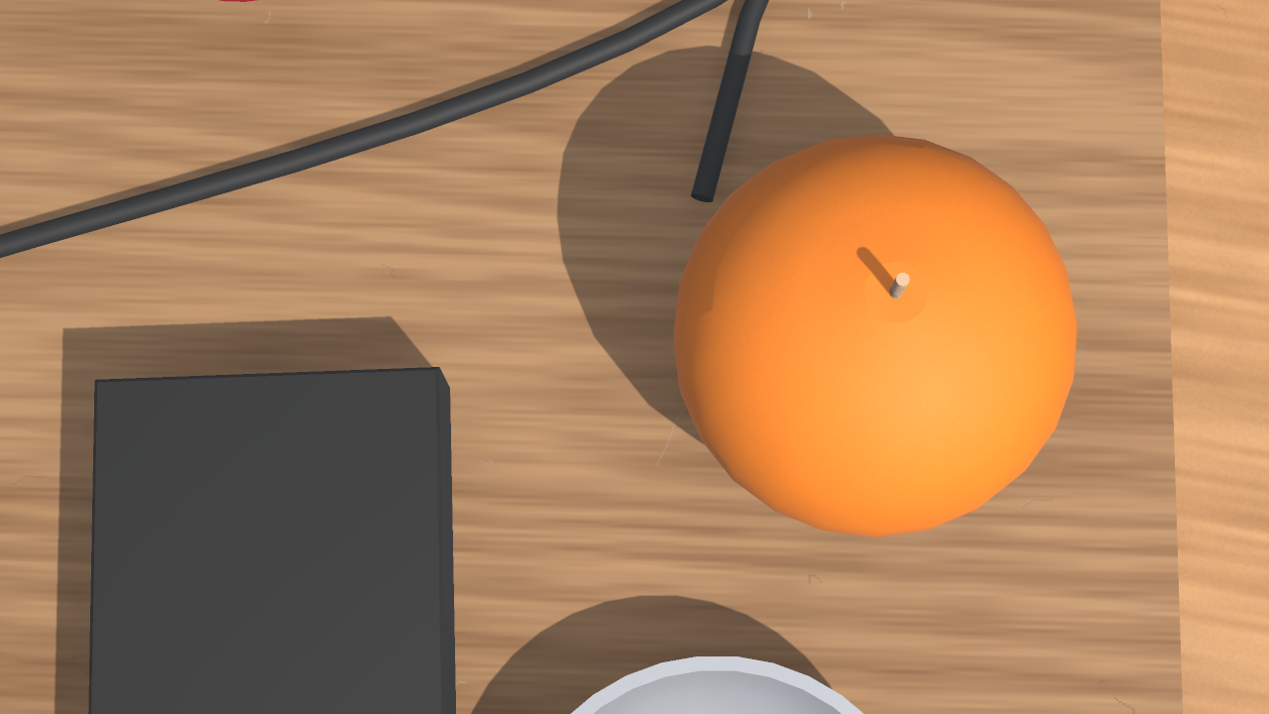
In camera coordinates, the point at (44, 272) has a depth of 0.451 meters.
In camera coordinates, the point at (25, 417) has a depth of 0.444 meters.
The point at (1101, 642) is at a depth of 0.433 meters.
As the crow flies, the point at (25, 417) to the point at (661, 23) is 0.170 meters.
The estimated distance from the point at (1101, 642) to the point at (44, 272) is 0.251 meters.
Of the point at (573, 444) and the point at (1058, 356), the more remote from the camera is the point at (573, 444).
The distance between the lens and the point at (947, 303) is 0.372 meters.
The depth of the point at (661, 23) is 0.457 meters.
